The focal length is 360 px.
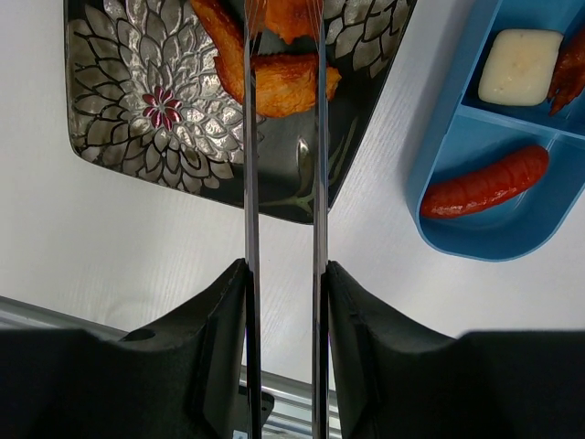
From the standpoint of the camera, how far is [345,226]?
0.979ft

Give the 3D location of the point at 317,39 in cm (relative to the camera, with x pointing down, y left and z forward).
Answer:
(-11.2, -1.5, 21.8)

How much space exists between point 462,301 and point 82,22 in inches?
14.36

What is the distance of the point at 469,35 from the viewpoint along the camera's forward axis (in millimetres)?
213

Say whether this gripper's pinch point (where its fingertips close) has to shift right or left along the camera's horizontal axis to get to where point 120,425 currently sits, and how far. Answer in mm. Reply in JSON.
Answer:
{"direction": "left", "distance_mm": 19}

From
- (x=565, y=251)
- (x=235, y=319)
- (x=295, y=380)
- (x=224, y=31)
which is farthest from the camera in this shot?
(x=295, y=380)

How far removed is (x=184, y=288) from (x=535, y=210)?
0.302 metres

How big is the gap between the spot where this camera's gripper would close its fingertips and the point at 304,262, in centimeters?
17.0

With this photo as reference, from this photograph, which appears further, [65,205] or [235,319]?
[65,205]

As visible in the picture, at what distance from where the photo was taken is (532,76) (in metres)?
0.211

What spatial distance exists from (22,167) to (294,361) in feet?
1.011

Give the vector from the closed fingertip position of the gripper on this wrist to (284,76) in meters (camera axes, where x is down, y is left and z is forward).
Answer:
(-0.109, 0.004, 0.069)

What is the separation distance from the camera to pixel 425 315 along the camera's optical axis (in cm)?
34.1

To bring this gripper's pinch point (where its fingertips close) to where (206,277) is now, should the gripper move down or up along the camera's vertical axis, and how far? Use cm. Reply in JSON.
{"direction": "down", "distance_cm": 3.2}

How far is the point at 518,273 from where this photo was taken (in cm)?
31.3

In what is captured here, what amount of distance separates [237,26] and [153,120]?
8.8 centimetres

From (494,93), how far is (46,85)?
30.4 centimetres

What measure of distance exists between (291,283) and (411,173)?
0.473 feet

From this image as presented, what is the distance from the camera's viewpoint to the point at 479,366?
0.037 m

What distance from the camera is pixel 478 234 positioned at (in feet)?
0.909

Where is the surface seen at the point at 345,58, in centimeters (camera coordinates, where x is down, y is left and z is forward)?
(-10.5, -3.3, 22.7)

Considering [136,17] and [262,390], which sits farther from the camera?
[262,390]

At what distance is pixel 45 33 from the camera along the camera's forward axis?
238 millimetres

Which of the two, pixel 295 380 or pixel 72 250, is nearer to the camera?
pixel 72 250

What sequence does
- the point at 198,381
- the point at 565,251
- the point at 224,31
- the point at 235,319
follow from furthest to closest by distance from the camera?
1. the point at 565,251
2. the point at 224,31
3. the point at 235,319
4. the point at 198,381

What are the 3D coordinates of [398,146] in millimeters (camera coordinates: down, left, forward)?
(-57, -78, 265)

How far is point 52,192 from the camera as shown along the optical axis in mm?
296
